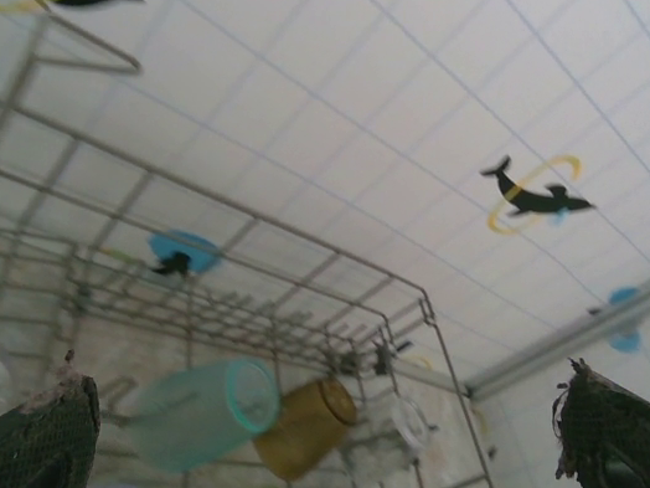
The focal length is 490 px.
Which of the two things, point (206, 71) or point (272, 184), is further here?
point (272, 184)

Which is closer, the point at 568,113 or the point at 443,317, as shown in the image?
the point at 568,113

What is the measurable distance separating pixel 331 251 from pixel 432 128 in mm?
200

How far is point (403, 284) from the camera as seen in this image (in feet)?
2.218

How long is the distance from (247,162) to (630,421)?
0.445 m

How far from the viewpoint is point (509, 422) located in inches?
34.40

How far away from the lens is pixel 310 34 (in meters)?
0.400

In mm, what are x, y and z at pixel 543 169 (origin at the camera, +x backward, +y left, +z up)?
(-553, -251, 85)

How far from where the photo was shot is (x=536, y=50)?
44.0cm

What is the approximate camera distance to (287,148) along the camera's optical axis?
0.483 m

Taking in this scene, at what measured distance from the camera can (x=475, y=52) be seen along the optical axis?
1.422 ft

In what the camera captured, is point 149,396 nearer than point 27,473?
No

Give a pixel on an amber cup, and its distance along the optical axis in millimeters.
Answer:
(304,430), 428 millimeters

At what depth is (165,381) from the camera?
392 mm

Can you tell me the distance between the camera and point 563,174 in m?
0.562

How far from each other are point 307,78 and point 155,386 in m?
0.291

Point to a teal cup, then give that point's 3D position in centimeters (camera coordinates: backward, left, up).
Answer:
(196, 409), at (-35.4, 9.3, -11.9)

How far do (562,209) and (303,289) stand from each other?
346 mm

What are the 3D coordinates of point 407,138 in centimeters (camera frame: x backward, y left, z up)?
(-49.5, -8.4, 10.8)
